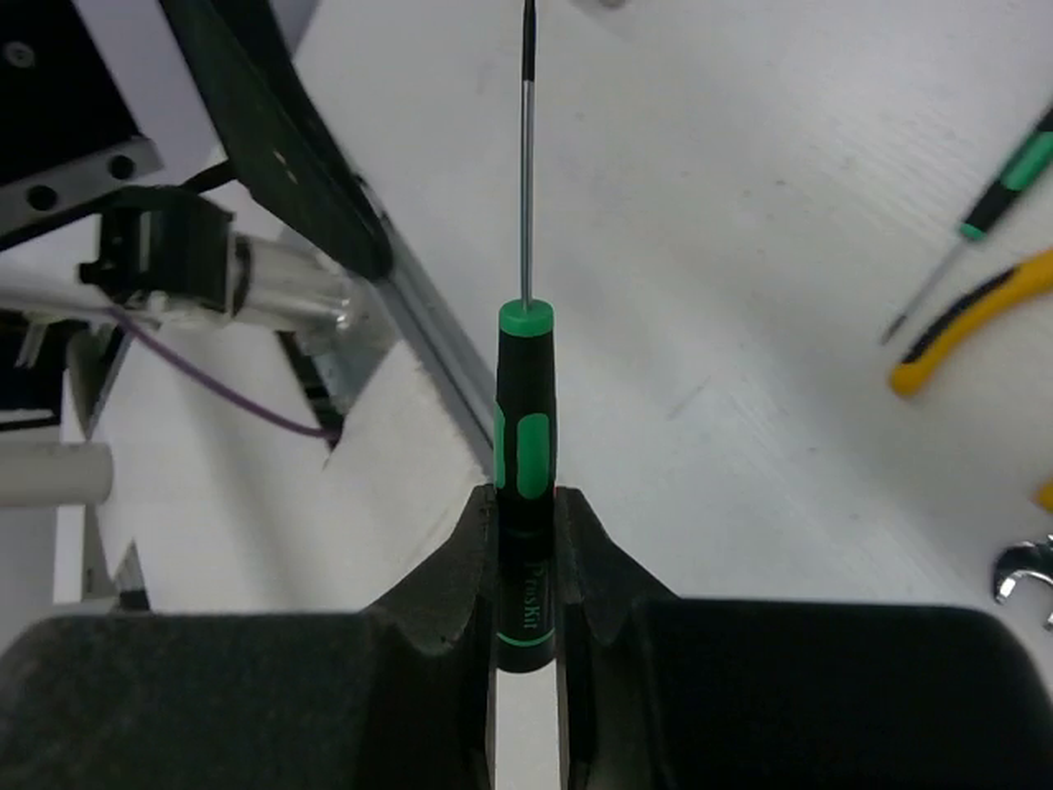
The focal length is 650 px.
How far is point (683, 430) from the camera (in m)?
0.317
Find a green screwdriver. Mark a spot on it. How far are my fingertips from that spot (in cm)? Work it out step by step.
Where the fingertips would meet: at (525, 501), depth ≈ 14.9 cm
Green screwdriver: at (524, 415), depth ≈ 12.7 cm
Ahead = object depth - fingertip depth = 12.7 - 14.9 = -2.2 cm
Right of the fingertips ≈ 0.0 cm
Down from the fingertips ≈ -2.0 cm
Total distance = sqrt(ahead^2 + right^2 + down^2) = sqrt((-2.2)^2 + 0.0^2 + (-2.0)^2) = 3.0 cm
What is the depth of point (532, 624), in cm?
13.1
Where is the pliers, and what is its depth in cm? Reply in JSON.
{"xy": [1029, 278], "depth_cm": 22.1}
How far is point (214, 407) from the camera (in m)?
0.656
